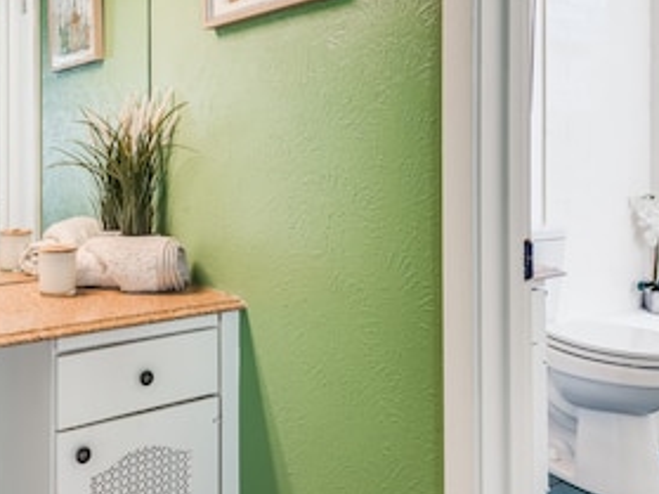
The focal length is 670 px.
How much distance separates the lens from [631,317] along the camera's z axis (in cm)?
321

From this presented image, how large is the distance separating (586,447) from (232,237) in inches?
59.2

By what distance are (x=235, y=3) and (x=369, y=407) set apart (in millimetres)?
858

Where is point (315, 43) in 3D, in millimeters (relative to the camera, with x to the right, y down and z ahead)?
(-31, -392, 1264)

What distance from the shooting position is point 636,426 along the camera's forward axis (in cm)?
237

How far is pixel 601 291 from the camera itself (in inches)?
122

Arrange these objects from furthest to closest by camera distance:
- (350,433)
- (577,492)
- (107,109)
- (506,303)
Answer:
1. (577,492)
2. (107,109)
3. (350,433)
4. (506,303)

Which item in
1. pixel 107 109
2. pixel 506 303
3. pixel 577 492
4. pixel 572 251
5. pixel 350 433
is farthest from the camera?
pixel 572 251

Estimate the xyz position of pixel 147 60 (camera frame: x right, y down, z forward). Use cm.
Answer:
(-50, -51, 173)

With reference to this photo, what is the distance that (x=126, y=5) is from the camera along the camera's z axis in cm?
175

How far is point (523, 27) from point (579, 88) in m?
2.01

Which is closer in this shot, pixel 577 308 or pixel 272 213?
pixel 272 213

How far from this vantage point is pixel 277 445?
58.2 inches

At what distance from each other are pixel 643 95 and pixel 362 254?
248 cm

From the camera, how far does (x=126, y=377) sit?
1348 millimetres

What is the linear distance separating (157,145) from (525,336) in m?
1.01

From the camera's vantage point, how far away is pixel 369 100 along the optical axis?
1.18 m

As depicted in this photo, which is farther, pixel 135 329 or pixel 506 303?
pixel 135 329

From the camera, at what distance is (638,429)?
7.77ft

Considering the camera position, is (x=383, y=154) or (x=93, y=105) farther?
(x=93, y=105)

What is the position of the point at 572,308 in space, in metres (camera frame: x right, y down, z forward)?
(0.95, 0.22, 3.00)

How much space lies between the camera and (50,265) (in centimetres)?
145

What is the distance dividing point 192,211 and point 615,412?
59.5 inches
